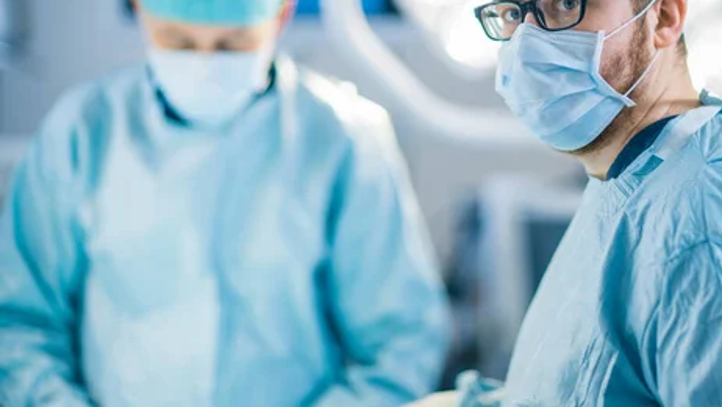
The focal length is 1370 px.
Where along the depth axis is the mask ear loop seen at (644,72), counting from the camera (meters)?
1.34 m

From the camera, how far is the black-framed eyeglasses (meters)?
1.34 m

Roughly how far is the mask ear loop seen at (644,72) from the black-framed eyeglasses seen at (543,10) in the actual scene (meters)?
0.12 m

